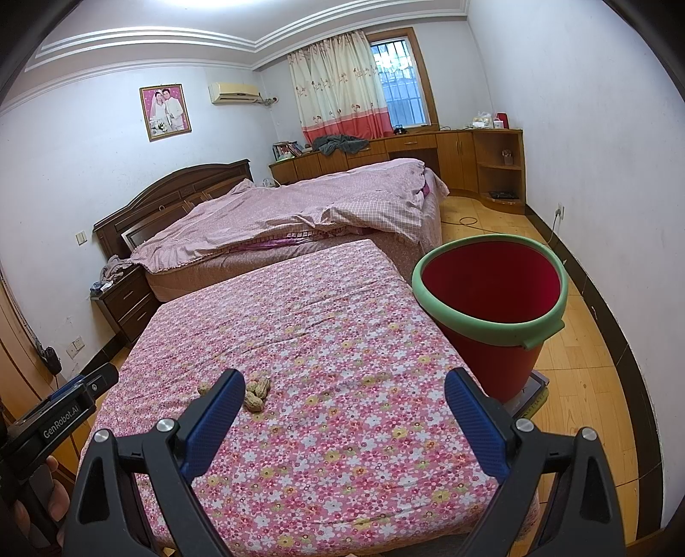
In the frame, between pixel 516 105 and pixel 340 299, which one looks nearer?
pixel 340 299

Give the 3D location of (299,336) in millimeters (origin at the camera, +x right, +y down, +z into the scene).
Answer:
(-60, 52, 350)

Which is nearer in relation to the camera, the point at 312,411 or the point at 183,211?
the point at 312,411

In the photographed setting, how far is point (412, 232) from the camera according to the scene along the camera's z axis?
32.93 inches

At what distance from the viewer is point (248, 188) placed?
2.680 m

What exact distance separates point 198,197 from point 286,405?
2679mm

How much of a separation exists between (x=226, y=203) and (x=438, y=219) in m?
1.900

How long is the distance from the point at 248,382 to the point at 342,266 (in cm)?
28.5

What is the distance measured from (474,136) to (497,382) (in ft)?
8.655

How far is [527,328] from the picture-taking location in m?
0.250

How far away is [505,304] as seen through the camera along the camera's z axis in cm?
46.5

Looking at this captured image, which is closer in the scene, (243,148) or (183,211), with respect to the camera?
(183,211)

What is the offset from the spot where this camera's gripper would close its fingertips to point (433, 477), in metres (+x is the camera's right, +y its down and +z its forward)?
(0.068, 0.100, 0.028)

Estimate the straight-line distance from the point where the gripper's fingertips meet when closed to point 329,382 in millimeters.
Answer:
151

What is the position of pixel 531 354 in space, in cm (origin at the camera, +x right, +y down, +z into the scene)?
(27.1, 8.2, 30.2)

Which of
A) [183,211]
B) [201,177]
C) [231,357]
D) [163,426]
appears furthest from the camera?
[201,177]

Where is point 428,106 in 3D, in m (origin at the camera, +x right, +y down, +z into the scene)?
(1.083, -2.452, 2.575)

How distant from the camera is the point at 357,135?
299.8 cm

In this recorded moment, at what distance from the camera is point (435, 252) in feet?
1.414

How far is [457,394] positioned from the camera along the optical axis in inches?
3.72

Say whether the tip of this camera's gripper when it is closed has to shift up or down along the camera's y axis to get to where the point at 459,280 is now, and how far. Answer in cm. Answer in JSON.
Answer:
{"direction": "up", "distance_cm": 6.9}

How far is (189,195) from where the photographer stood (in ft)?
7.090

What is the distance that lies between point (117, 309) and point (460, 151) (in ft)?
11.316

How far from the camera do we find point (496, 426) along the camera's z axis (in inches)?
2.55

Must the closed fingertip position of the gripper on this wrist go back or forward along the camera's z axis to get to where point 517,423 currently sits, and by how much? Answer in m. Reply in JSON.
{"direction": "back", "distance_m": 0.066}

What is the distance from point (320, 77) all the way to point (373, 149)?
1384mm

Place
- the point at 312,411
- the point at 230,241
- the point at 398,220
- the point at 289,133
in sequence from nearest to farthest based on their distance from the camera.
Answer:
the point at 312,411
the point at 398,220
the point at 230,241
the point at 289,133
